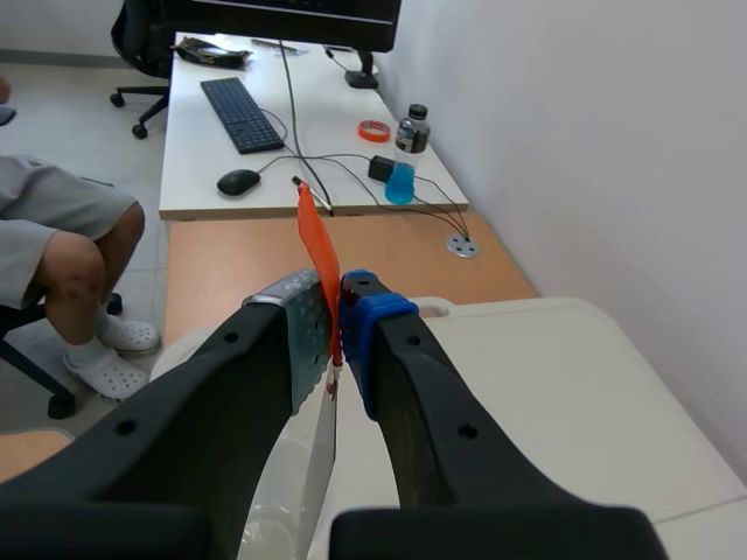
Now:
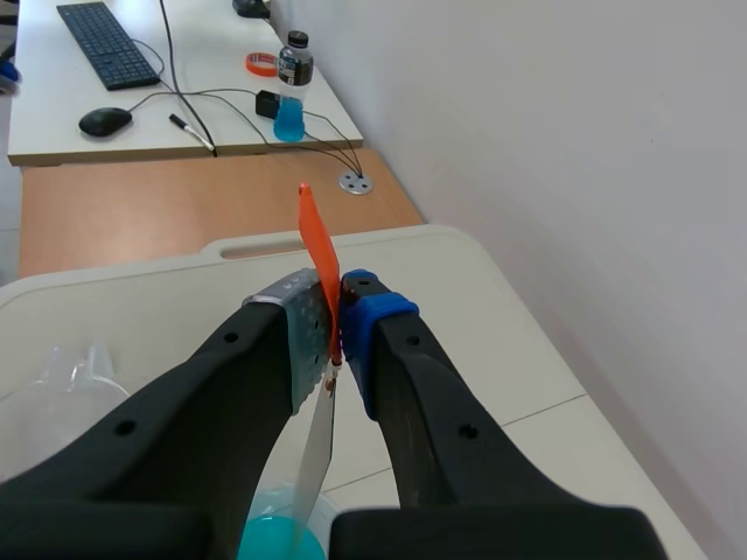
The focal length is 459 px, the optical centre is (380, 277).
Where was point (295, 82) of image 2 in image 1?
[412, 150]
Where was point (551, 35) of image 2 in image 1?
[689, 114]
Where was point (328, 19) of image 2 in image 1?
[437, 90]
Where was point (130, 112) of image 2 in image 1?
[258, 174]
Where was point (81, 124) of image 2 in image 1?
[219, 184]
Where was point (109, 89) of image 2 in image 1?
[241, 152]
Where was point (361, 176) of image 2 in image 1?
[468, 239]
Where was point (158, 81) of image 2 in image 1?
[282, 145]
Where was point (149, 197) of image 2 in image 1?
[275, 252]
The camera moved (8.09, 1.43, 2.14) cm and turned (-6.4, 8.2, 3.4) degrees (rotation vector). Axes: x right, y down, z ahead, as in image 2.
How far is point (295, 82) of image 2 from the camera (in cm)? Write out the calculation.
Match in image 1: (412, 150)
Lens distortion: small
Without the rotation = (412, 150) rotated by (6.4, -8.2, -3.4) degrees = (337, 93)
Disparity in x = 337 - 295 = 42 px
Pixels from centre = 337 - 380 = -43 px
Depth = (focal length × move right - pixels from centre × move ahead) / disparity = (459 × 8.09 - (-43) × 2.14) / 42 = (3713.31 - (-92.02)) / 42 = 3805.33 / 42 = 90.6 cm
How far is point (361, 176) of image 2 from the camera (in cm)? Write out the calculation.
Match in image 1: (468, 239)
Lens distortion: small
Without the rotation = (468, 239) rotated by (6.4, -8.2, -3.4) degrees = (398, 184)
Disparity in x = 398 - 361 = 37 px
Pixels from centre = 398 - 380 = 18 px
Depth = (focal length × move right - pixels from centre × move ahead) / disparity = (459 × 8.09 - 18 × 2.14) / 37 = (3713.31 - 38.52) / 37 = 3674.79 / 37 = 99.3 cm
